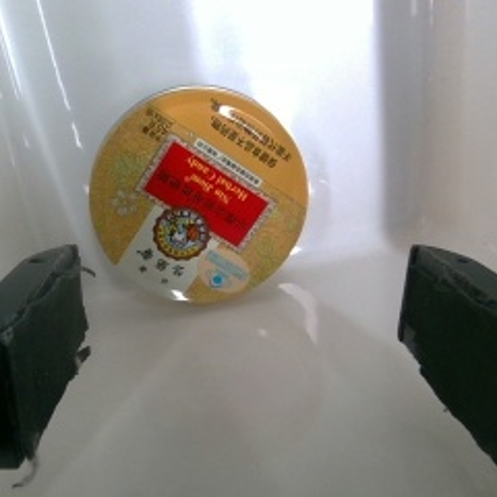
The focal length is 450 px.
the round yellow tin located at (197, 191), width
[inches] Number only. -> 2.7
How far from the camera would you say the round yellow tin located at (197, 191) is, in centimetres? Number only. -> 14.0
